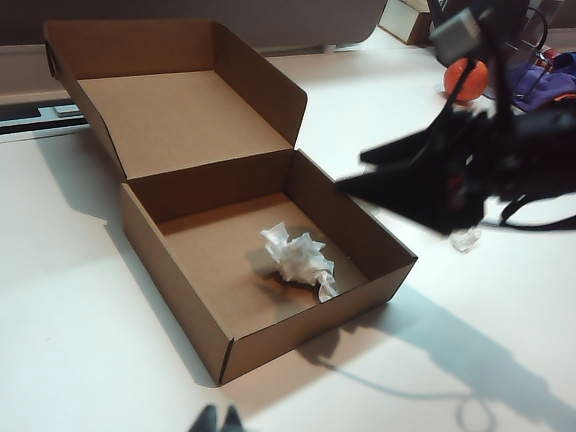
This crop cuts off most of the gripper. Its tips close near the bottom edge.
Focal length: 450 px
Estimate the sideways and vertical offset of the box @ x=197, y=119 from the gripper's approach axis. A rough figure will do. Shift 7 cm to the left and 5 cm down.
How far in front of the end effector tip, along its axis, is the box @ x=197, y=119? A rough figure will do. Roughly 44 cm.
